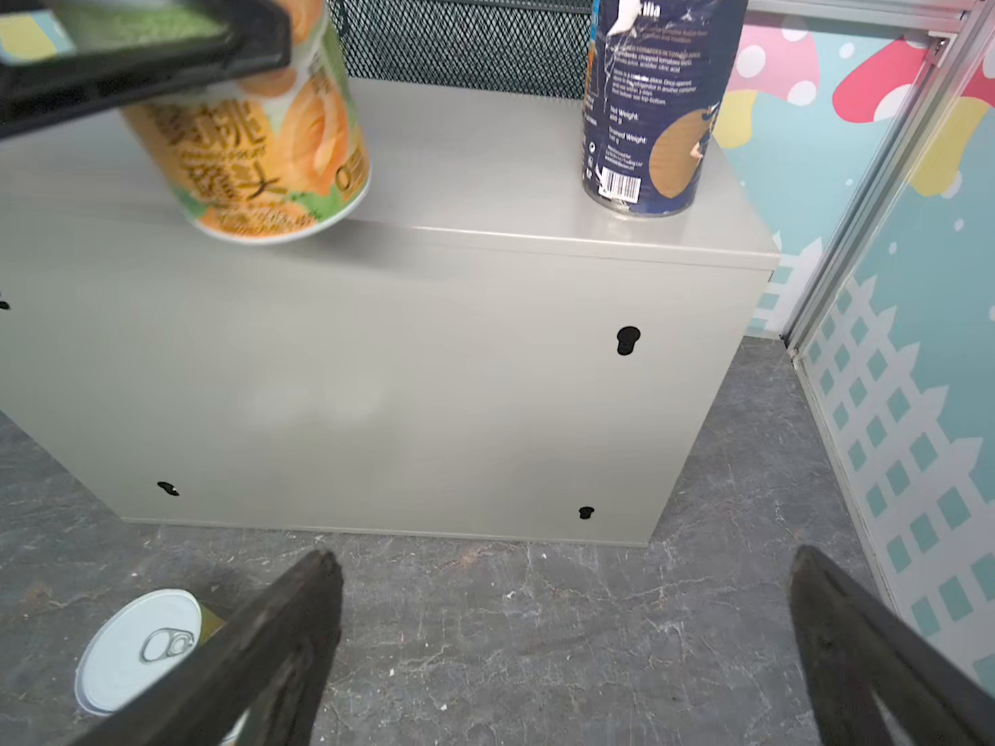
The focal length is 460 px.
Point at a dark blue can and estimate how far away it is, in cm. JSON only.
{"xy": [673, 5], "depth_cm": 20.1}
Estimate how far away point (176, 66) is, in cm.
11.8
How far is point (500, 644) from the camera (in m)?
0.412
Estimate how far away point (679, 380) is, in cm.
31.5
